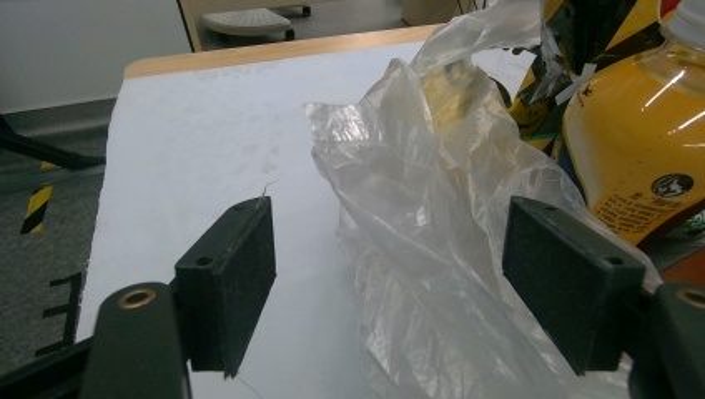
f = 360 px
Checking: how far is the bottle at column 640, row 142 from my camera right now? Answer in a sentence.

The photo places the bottle at column 640, row 142 at a depth of 117 mm.

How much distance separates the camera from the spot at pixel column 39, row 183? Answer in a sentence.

The distance from the camera to the spot at pixel column 39, row 183 is 1085 mm.

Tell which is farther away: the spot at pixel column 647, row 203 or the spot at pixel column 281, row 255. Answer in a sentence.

Ranking the spot at pixel column 647, row 203 and the spot at pixel column 281, row 255 by depth, the farther comes out as the spot at pixel column 281, row 255.

